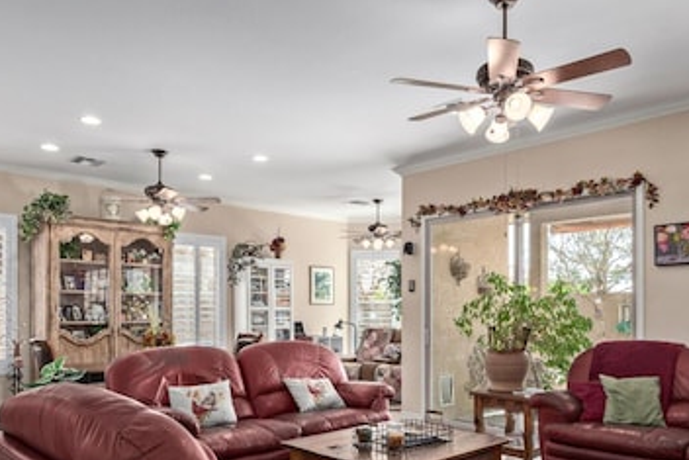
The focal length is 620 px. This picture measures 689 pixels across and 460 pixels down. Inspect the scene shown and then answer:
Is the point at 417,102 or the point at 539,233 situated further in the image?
the point at 539,233

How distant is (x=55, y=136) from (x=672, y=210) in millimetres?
5281

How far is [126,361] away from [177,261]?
3.87 meters

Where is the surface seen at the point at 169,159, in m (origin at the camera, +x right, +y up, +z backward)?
(-1.83, 0.71, -6.62)

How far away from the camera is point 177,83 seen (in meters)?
4.44

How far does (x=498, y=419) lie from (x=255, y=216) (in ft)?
15.4

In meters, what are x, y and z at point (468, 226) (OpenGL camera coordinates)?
(1.32, 0.02, -6.55)

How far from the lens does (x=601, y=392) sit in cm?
425

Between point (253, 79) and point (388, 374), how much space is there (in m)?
4.13

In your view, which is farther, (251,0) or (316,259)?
(316,259)

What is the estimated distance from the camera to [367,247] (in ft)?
31.5

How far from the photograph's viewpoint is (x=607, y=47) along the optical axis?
385 cm

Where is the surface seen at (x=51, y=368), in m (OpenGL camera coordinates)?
(-2.11, -1.01, -4.38)

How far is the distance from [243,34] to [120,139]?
2.67 metres

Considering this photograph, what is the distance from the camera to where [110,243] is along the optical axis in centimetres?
719

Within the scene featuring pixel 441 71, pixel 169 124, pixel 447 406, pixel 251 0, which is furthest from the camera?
pixel 447 406

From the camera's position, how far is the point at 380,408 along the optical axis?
486 centimetres

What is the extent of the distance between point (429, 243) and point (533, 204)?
133 cm

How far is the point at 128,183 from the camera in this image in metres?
7.72

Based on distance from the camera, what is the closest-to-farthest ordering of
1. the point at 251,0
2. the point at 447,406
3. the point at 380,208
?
the point at 251,0
the point at 447,406
the point at 380,208

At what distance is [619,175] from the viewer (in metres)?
5.17

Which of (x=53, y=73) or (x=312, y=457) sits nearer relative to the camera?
(x=312, y=457)

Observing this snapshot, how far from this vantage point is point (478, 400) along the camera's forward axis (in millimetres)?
5016
